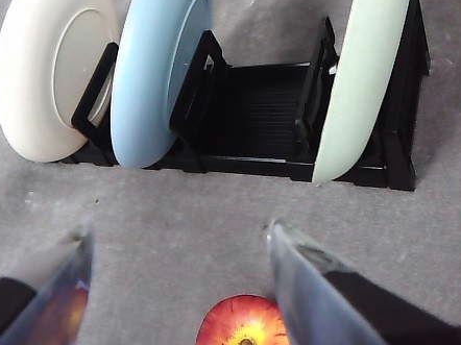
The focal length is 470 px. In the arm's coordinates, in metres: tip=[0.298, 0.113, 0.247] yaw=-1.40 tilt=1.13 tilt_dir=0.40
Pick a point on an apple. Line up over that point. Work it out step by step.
Apple: at (243, 338)
Spot straight below the gripper: below the image
Gap right in the image ≈ -0.041 m
Gap up in the image ≈ 0.030 m
Image right, in the arm's axes = (cos(yaw), sin(yaw)) = (cos(-1.40), sin(-1.40)) = (0.170, -0.985)
Image up, in the arm's axes = (-sin(yaw), cos(yaw)) = (0.985, 0.170)
Move = gap right × image right + gap up × image up = -0.041 × (0.170, -0.985) + 0.030 × (0.985, 0.170) = (0.023, 0.045) m
Target = tip + move = (0.298, 0.113) + (0.023, 0.045) = (0.321, 0.158) m
Distance to move = √(0.023² + 0.045²) = 0.051 m
Lined up before the move (within 0.02 m)? 0.051 ≥ 0.02, so no
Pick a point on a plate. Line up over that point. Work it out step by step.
Plate: at (169, 15)
Spot straight below the gripper: below the image
Gap right in the image ≈ -0.040 m
Gap up in the image ≈ 0.212 m
Image right, in the arm's axes = (cos(yaw), sin(yaw)) = (cos(-1.40), sin(-1.40)) = (0.170, -0.985)
Image up, in the arm's axes = (-sin(yaw), cos(yaw)) = (0.985, 0.170)
Move = gap right × image right + gap up × image up = -0.040 × (0.170, -0.985) + 0.212 × (0.985, 0.170) = (0.202, 0.075) m
Target = tip + move = (0.298, 0.113) + (0.202, 0.075) = (0.500, 0.188) m
Distance to move = √(0.202² + 0.075²) = 0.215 m
Lined up before the move (within 0.02 m)? 0.215 ≥ 0.02, so no
